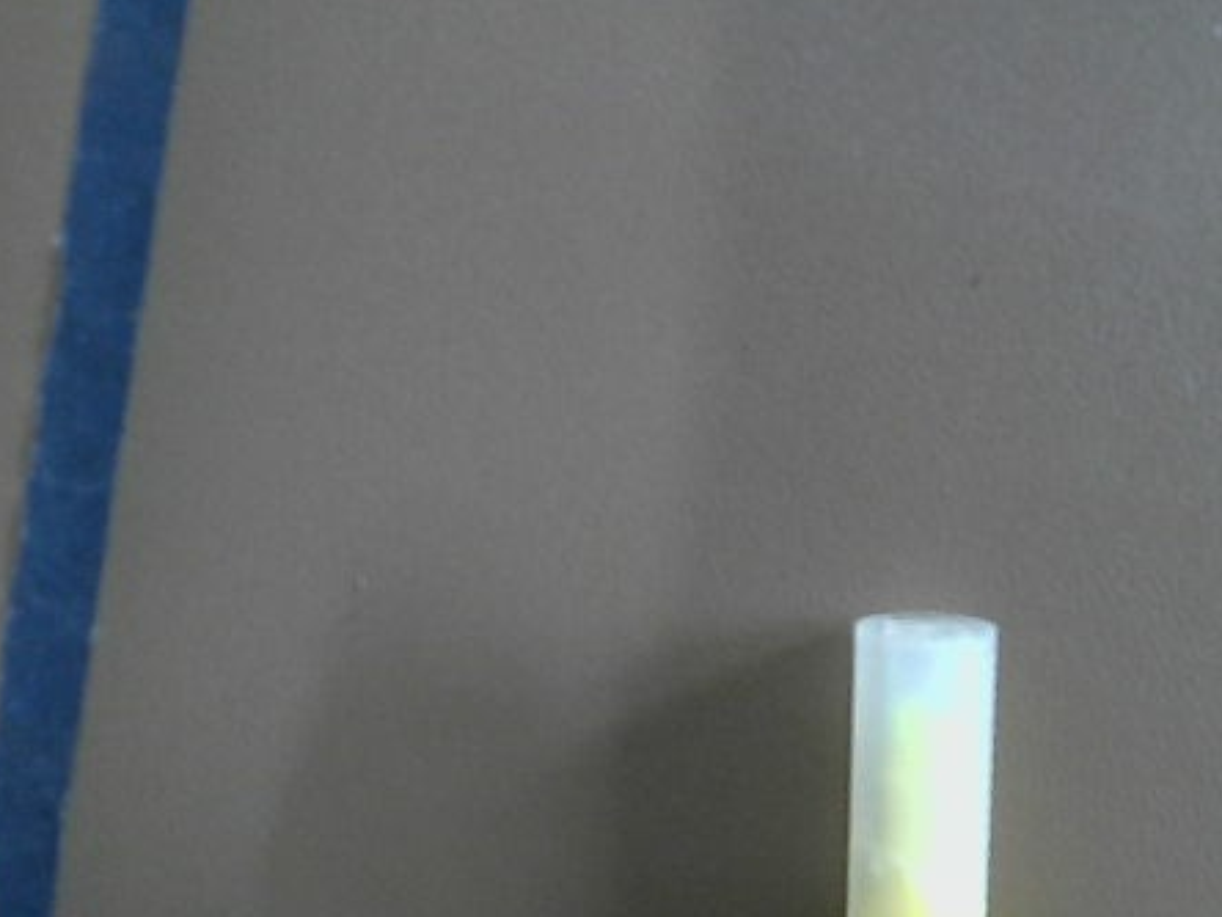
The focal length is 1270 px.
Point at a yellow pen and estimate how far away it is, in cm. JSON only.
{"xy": [920, 667], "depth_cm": 13.8}
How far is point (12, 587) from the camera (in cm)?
14.5
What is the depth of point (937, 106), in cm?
14.1
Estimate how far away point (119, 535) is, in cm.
14.5
